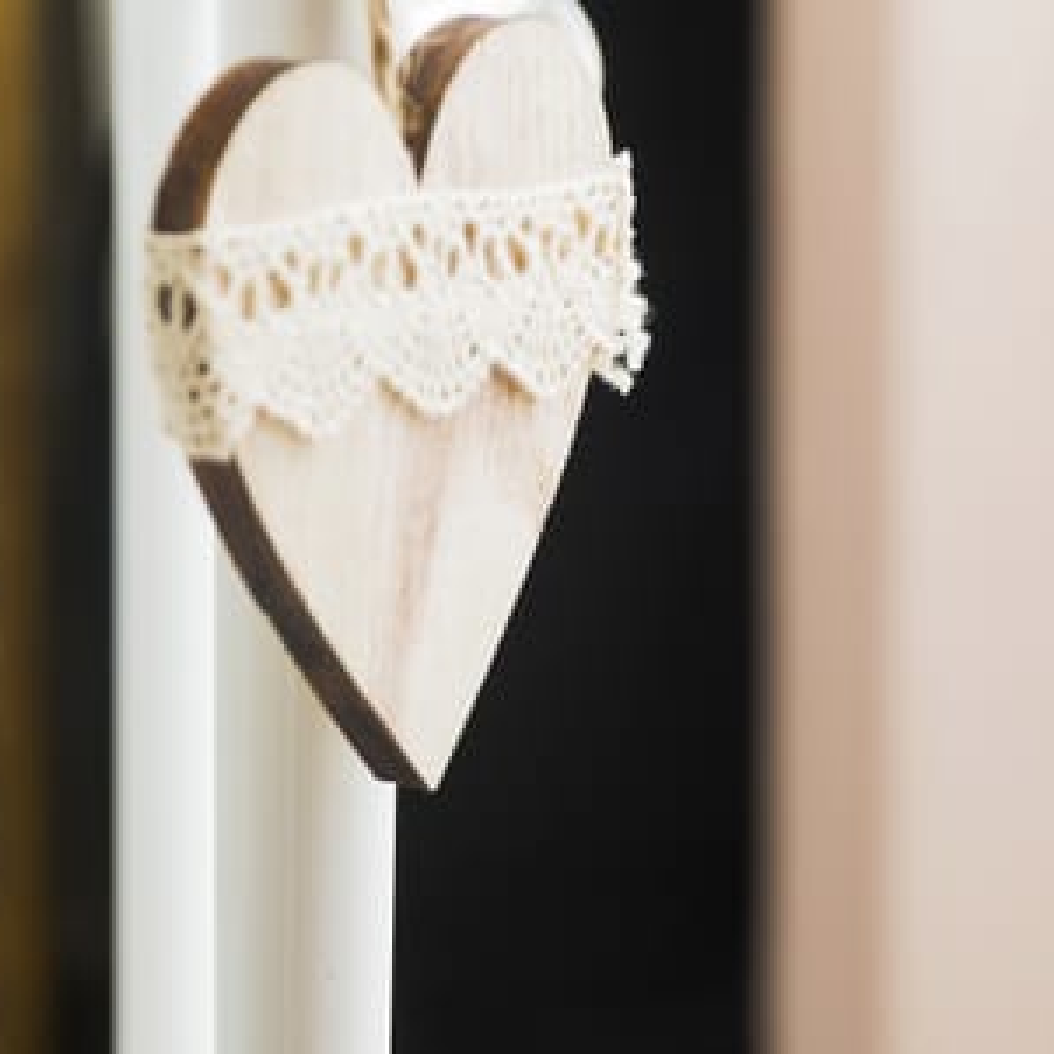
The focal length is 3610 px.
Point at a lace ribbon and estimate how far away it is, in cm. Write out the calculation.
Pixel: (393, 306)
Edges: (152, 348), (639, 267)
Size in the image = sqrt((639 - 152)^2 + (348 - 267)^2) = 494 px
Physical size: about 6.3 cm
Distance from the camera = focal length * physical size / size in the image = 3610 * 6.3 / 494 = 46.0 cm
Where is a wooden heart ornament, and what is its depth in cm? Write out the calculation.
Pixel: (390, 351)
Edges: (369, 765), (432, 36)
Size in the image = sqrt((432 - 369)^2 + (765 - 36)^2) = 732 px
Physical size: about 9.3 cm
Distance from the camera = focal length * physical size / size in the image = 3610 * 9.3 / 732 = 45.9 cm
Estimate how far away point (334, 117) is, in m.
0.441
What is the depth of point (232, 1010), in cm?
50.6
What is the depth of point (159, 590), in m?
0.526
